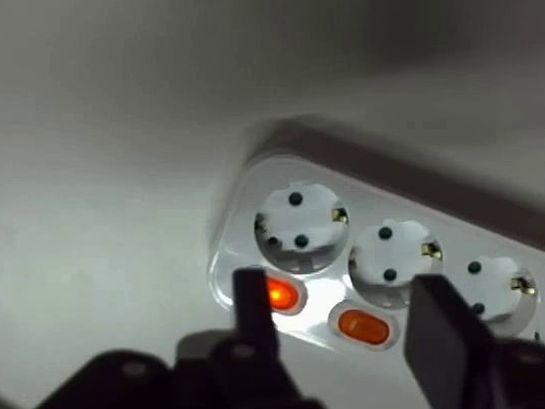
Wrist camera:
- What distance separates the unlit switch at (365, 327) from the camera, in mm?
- 317 millimeters
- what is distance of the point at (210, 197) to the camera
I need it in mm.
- 341 millimeters
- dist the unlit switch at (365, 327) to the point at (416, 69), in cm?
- 11.7 centimeters
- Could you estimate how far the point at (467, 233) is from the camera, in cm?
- 31.6 centimeters
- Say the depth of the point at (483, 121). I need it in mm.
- 346 millimeters
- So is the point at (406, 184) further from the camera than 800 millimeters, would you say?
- No
